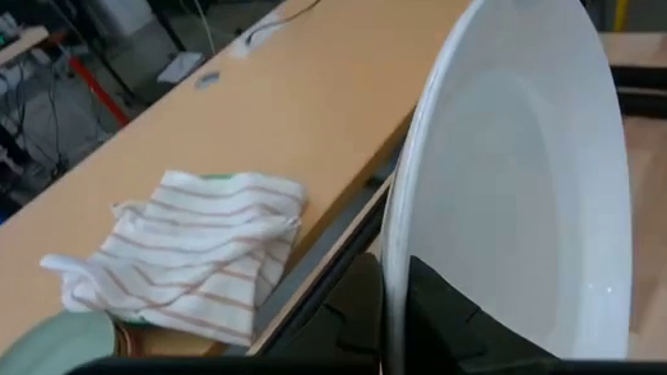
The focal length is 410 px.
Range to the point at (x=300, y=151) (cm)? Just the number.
71.2
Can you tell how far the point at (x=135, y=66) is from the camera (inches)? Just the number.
133.5
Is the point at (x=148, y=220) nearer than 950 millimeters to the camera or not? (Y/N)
Y.
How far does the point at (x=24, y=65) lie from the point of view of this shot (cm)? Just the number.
257.4
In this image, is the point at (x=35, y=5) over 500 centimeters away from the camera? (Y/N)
N.
